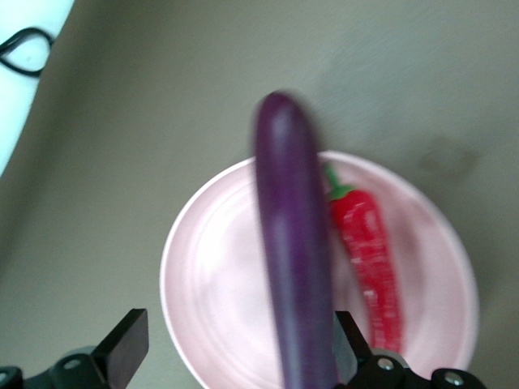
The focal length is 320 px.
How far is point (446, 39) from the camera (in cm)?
17.9
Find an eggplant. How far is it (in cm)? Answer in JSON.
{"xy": [293, 267], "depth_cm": 17.0}
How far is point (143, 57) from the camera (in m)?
0.229
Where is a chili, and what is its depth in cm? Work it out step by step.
Position in the image: (369, 263)
Opposite edges: (351, 262), (390, 251)
Size in the image = sqrt((390 - 351)^2 + (262 - 251)^2) = 41 px
True size ≈ 2.4 cm
Distance = focal length * true size / size in the image = 320 * 2.4 / 41 = 18.7 cm
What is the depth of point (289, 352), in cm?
18.0
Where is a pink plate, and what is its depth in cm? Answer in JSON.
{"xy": [211, 284], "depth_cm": 23.2}
